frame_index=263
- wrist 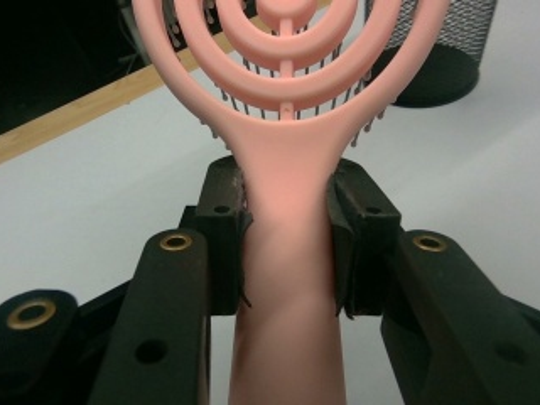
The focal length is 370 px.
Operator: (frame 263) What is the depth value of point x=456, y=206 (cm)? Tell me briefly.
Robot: I'd say 20.6 cm.
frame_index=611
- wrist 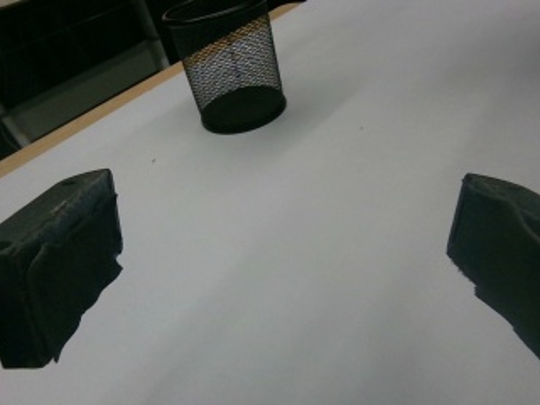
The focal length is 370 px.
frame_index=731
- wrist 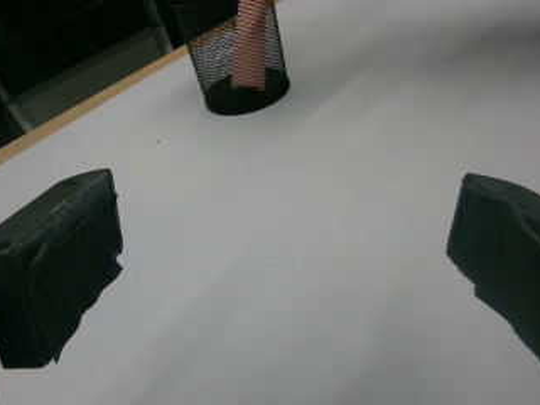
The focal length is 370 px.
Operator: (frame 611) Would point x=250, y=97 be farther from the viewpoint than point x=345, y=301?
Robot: Yep
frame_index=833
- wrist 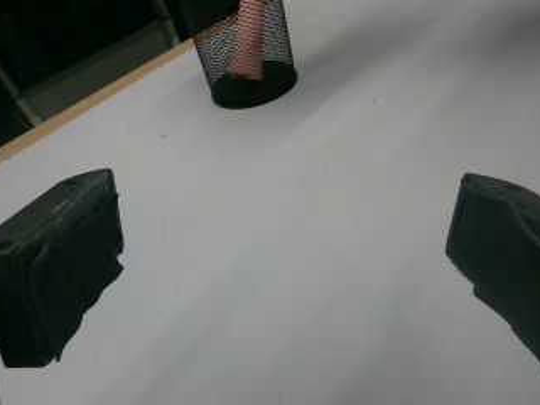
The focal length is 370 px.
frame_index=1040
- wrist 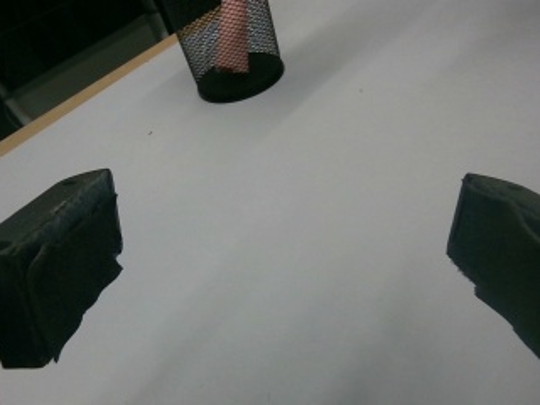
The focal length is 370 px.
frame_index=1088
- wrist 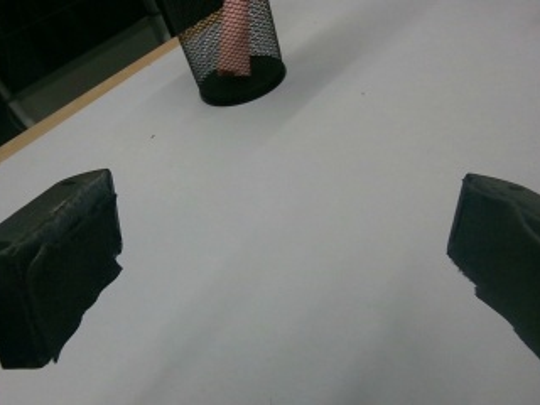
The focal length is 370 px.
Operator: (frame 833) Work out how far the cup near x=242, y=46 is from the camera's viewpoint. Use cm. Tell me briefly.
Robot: About 29.4 cm.
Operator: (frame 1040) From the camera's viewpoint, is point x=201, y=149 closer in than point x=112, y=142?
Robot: Yep
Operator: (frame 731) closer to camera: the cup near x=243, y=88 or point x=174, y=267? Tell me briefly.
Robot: Point x=174, y=267 sits closer.
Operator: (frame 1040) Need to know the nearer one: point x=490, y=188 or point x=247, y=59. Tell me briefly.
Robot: The closer one is point x=490, y=188.
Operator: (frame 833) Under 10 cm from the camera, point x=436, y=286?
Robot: Nope
